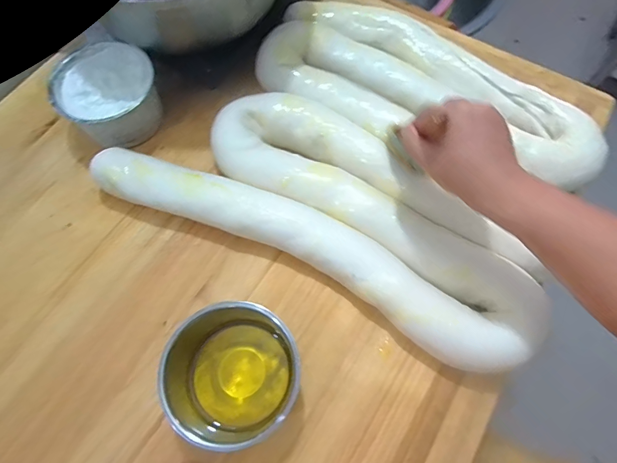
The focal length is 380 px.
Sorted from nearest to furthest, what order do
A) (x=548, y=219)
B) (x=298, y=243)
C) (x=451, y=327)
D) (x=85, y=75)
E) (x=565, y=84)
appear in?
(x=548, y=219), (x=451, y=327), (x=298, y=243), (x=85, y=75), (x=565, y=84)

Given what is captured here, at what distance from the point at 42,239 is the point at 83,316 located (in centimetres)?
13.5

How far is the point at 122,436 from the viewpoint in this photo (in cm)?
42.7

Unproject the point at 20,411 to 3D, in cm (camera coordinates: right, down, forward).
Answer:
(-29.9, 18.7, 39.9)

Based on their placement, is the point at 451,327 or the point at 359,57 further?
the point at 359,57

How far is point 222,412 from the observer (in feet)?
1.379

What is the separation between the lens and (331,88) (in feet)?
1.757

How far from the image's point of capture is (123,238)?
1.623ft

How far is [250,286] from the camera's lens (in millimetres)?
479

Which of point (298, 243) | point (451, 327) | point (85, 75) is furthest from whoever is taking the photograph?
point (85, 75)

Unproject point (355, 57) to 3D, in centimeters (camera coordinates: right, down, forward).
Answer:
(6.9, -25.2, 55.9)

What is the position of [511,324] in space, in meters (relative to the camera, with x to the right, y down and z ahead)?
(0.216, 0.099, 0.409)

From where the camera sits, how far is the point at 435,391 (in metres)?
0.435

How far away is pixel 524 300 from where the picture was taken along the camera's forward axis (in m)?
0.414

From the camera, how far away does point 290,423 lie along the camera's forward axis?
16.49 inches

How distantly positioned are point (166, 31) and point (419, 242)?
423 millimetres

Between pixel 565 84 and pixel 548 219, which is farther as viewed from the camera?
pixel 565 84

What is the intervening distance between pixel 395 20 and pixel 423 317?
0.437 meters

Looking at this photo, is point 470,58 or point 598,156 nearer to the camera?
point 598,156

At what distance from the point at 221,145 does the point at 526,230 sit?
1.189ft

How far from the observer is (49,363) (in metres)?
0.421

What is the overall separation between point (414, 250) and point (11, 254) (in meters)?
0.503

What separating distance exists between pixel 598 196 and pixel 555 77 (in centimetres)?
129.1
